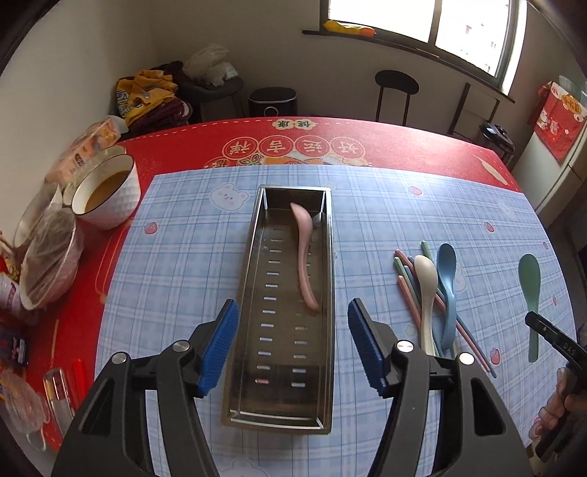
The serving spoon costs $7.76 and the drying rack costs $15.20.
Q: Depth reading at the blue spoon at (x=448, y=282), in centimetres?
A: Relative to the camera, the blue spoon at (x=448, y=282) sits at a depth of 24.4 cm.
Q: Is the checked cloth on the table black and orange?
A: No, it isn't.
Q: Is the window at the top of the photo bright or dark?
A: The window is bright.
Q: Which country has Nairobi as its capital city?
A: Nairobi is the capital of Kenya.
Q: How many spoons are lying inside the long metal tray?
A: There is one spoon inside the tray.
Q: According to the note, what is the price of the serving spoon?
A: The serving spoon costs $7.76.
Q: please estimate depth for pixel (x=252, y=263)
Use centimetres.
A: The distance from the camera to pixel (x=252, y=263) is 24.9 cm.
